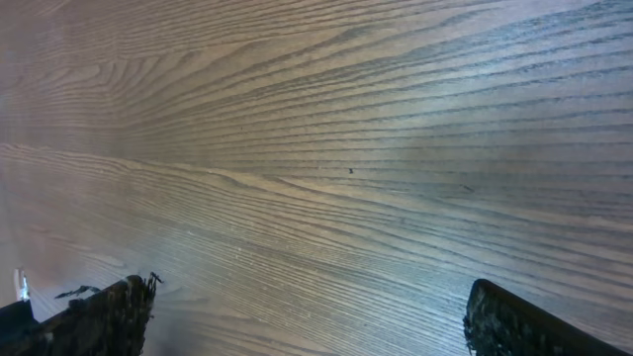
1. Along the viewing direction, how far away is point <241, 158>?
The depth is 31.6cm.
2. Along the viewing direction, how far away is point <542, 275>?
The depth is 20.2cm.
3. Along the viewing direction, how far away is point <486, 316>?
The depth is 8.5cm.
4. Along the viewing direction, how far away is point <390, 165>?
The depth is 24.0cm.
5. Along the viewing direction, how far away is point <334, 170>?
The depth is 26.5cm.
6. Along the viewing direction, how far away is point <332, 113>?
The depth is 25.7cm.
